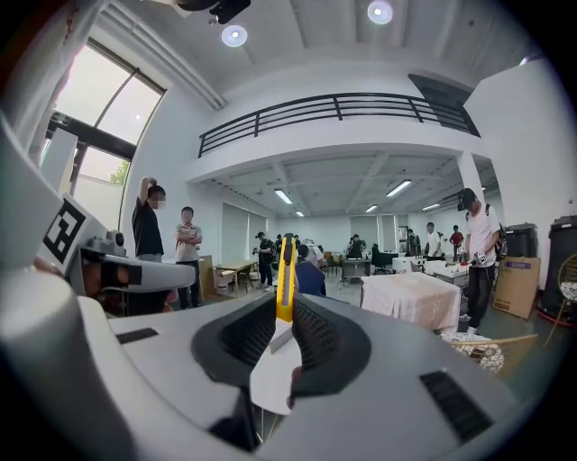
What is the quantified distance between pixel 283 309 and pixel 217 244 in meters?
3.862

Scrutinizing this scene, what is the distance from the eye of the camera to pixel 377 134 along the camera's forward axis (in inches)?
58.06

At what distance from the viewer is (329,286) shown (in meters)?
3.597

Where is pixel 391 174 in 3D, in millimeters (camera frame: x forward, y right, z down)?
(2636, 2487, -1289)

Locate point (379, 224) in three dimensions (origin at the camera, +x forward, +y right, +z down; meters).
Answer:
(4.376, 3.335, -0.133)

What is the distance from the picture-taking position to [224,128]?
2550 millimetres

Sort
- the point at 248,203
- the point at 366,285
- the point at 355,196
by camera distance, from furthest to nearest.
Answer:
1. the point at 248,203
2. the point at 355,196
3. the point at 366,285

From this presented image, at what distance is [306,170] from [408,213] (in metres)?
4.218

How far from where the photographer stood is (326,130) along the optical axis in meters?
1.688

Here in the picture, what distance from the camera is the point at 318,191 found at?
410.4 cm

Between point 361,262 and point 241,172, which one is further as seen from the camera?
point 361,262

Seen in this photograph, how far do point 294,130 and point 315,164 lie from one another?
3.119 ft

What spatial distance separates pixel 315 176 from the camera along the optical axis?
312.4 cm

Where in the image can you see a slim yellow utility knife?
[285, 275]

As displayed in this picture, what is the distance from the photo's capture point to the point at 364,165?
2525 mm

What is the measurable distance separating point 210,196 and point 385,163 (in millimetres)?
4204

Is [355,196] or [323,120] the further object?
[355,196]

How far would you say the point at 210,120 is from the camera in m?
2.854
